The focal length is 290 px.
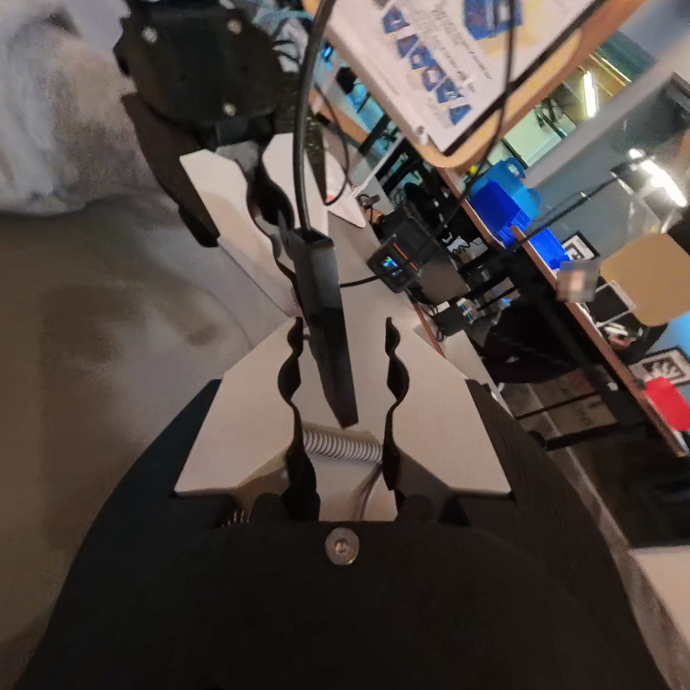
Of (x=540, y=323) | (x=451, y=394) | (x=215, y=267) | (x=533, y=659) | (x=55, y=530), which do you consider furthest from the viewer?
(x=540, y=323)

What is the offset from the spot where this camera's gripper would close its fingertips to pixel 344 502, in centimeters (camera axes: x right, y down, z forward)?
(-0.1, 13.6, 7.4)

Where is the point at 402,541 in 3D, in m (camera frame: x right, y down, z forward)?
(0.010, 0.034, 0.051)

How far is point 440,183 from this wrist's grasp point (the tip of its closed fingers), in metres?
2.140

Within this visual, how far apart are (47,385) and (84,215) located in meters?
0.130

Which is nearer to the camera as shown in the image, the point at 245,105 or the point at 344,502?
the point at 245,105

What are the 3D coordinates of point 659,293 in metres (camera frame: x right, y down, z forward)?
(1.272, -0.209, 1.171)

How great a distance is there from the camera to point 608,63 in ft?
9.957

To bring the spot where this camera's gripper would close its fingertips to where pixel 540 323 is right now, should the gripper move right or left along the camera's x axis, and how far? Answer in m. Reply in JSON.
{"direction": "right", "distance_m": 1.070}

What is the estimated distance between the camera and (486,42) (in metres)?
0.388

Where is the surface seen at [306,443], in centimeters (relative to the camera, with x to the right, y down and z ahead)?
(-3.0, 7.6, 22.4)

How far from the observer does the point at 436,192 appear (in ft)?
6.219

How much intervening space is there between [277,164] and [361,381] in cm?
21.7

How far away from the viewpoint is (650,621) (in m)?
2.326

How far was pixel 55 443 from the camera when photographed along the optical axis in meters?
0.139

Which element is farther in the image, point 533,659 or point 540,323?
point 540,323

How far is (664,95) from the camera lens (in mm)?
2707

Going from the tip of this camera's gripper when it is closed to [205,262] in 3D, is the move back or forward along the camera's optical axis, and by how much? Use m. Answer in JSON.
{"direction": "forward", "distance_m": 0.101}

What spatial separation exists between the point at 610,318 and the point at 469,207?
0.886 m

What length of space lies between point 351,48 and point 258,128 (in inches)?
15.33

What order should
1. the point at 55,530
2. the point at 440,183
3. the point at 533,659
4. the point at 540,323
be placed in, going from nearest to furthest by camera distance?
the point at 533,659
the point at 55,530
the point at 540,323
the point at 440,183

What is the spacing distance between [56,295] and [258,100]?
0.522 ft

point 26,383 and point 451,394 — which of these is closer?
point 451,394

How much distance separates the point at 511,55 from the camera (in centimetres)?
37.6

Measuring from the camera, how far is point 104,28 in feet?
1.035

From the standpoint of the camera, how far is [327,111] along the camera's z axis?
2.258 ft

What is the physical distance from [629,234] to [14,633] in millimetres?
4250
